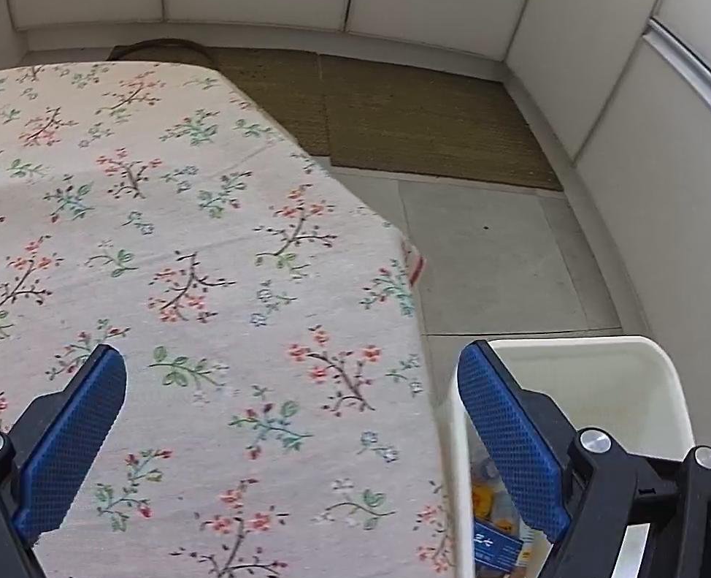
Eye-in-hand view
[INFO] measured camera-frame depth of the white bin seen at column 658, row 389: 317 mm
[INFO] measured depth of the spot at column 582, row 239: 778 mm
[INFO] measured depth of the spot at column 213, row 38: 855 mm
